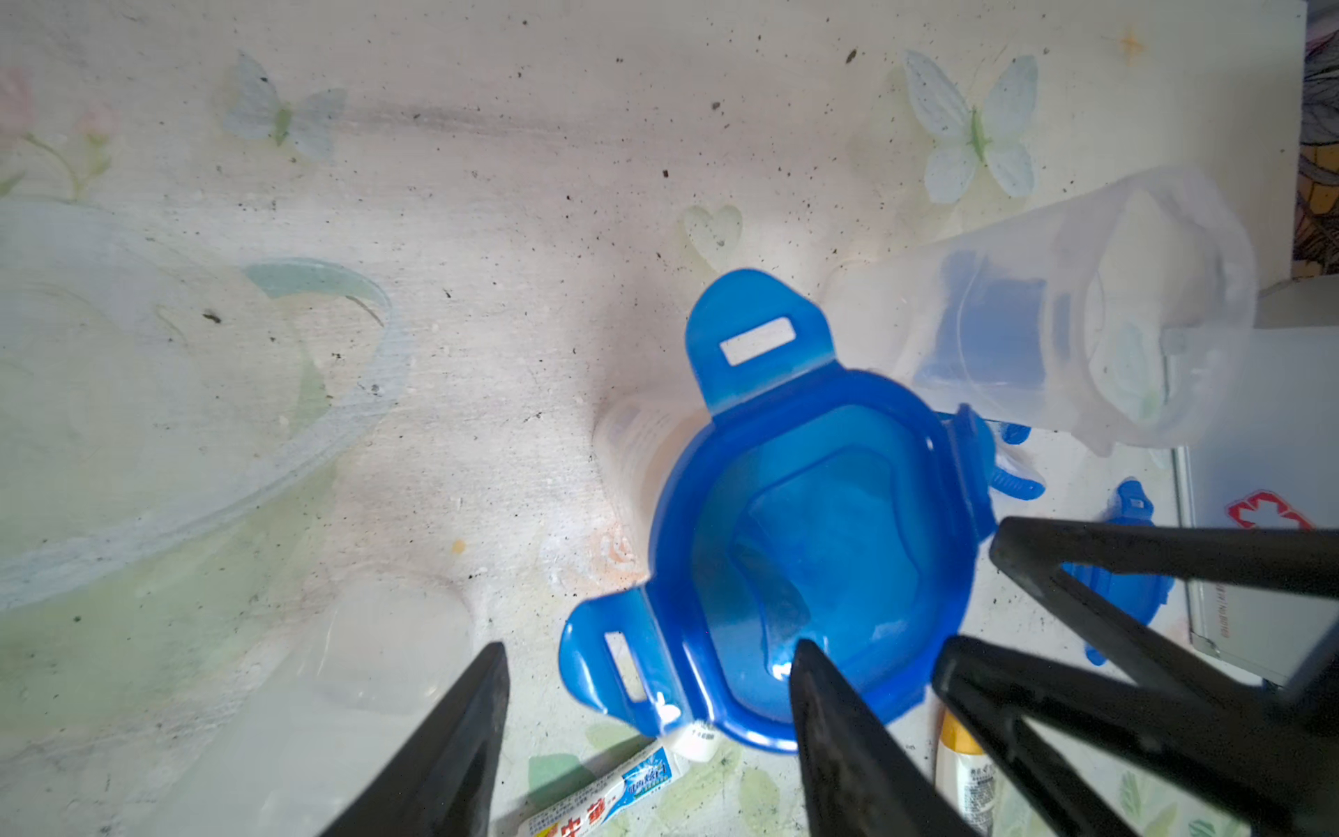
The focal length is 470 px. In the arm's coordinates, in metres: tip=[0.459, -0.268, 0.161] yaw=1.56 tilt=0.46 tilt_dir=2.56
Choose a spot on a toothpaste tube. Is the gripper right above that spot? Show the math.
Toothpaste tube: pixel (608, 790)
Going straight down, the gripper lands at: (650, 658)
Offset right in the picture ≈ 0.011 m, after correcting for the viewing angle (in raw pixels, the point is left of the landing spot)
Offset up in the picture ≈ -0.148 m
Picture right, in the arm's axes = (cos(yaw), sin(yaw)) = (cos(1.56), sin(1.56)) = (0.011, 1.000)
Picture up, in the arm's axes = (-sin(yaw), cos(yaw)) = (-1.000, 0.011)
Move = offset right * picture right + offset up * picture up = 0.011 * (0.011, 1.000) + (-0.148) * (-1.000, 0.011) = (0.148, 0.009) m
Target = tip + move = (0.459, -0.268) + (0.148, 0.009) = (0.607, -0.259) m
Length of the move = sqrt(0.148^2 + 0.009^2) = 0.148 m
Lined up (within 0.02 m)? 0.148 >= 0.02, so no
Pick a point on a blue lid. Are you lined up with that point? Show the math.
Blue lid: pixel (812, 552)
Going straight down, the gripper lands at: (650, 658)
Offset right in the picture ≈ 0.040 m
Offset up in the picture ≈ 0.016 m
Picture right, in the arm's axes = (cos(yaw), sin(yaw)) = (cos(1.56), sin(1.56)) = (0.011, 1.000)
Picture up, in the arm's axes = (-sin(yaw), cos(yaw)) = (-1.000, 0.011)
Move = offset right * picture right + offset up * picture up = 0.040 * (0.011, 1.000) + 0.016 * (-1.000, 0.011) = (-0.016, 0.040) m
Target = tip + move = (0.459, -0.268) + (-0.016, 0.040) = (0.443, -0.228) m
Length of the move = sqrt((-0.016)^2 + 0.040^2) = 0.043 m
Lined up (within 0.02 m)? 0.043 >= 0.02, so no
